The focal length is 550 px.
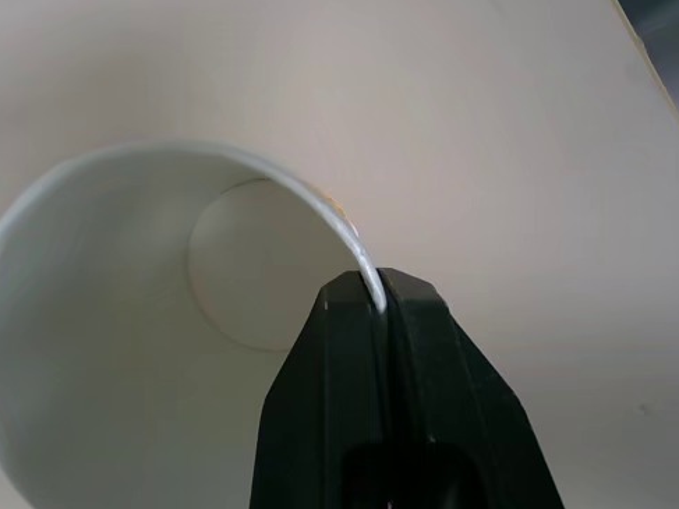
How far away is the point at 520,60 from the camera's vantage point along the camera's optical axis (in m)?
0.190

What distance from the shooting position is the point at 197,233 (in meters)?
0.154

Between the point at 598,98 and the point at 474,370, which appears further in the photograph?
the point at 598,98

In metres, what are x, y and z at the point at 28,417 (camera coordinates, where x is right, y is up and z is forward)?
(-0.051, -0.027, 0.087)

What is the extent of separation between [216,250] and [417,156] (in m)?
0.082

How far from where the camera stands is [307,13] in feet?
0.635

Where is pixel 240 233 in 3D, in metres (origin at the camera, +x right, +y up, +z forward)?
(-0.028, 0.006, 0.152)

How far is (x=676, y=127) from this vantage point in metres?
0.188

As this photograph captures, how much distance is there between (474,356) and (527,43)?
0.503 feet

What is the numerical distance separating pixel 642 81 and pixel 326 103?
107mm

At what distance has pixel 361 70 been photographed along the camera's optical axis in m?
0.194

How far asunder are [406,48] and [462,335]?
0.479ft

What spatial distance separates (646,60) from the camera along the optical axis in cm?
18.7

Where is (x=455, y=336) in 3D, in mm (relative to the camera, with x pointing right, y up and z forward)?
(15, -11, 72)

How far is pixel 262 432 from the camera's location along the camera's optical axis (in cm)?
6.2

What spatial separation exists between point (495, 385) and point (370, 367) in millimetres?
15

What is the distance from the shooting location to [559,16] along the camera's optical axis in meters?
0.187

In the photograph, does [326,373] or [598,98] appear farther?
[598,98]

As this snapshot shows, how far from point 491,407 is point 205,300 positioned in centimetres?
11.1

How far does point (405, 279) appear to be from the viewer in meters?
0.084
